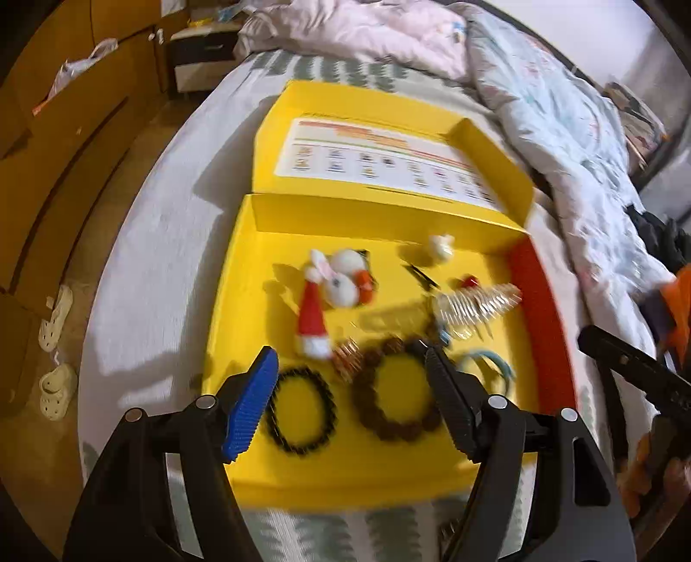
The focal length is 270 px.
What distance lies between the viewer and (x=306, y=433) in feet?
0.604

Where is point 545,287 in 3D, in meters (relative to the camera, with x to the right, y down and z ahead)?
(0.225, 0.007, 0.243)

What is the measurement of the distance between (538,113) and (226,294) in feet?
3.272

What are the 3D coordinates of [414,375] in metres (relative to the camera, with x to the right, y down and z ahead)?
(0.059, 0.082, 0.219)

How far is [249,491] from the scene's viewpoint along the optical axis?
140mm

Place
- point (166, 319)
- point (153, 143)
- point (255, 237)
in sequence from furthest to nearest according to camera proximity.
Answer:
point (153, 143)
point (255, 237)
point (166, 319)

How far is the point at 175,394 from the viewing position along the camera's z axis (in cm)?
17.5

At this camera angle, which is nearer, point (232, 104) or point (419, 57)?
point (232, 104)

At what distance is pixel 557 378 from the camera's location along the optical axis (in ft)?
0.671

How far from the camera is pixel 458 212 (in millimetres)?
261

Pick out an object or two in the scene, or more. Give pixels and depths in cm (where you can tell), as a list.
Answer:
- open yellow box (242, 303): 22.4 cm
- black bead bracelet (302, 411)
- red Santa-hat clip (312, 322): 20.1 cm
- crumpled quilt (562, 108)
- clear comb clip (475, 303)
- brown bead bracelet (391, 398)

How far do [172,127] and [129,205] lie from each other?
1.616 feet

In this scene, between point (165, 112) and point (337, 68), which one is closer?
point (337, 68)

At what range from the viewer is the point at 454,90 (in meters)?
0.577

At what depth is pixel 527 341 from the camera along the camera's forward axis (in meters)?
0.256

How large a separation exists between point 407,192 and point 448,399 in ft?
0.745

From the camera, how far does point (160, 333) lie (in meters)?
0.194

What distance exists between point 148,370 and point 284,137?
30.0 cm
